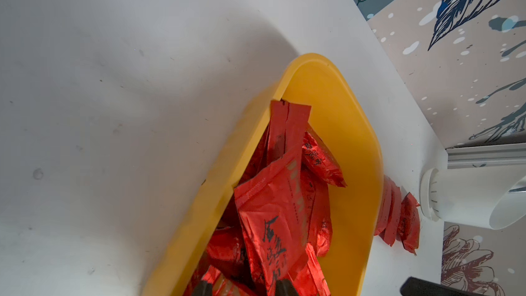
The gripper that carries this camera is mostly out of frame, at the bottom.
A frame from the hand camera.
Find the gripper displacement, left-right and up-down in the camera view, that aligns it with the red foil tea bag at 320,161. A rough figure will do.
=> right 7 cm; up 1 cm
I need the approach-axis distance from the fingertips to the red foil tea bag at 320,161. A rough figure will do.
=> roughly 11 cm
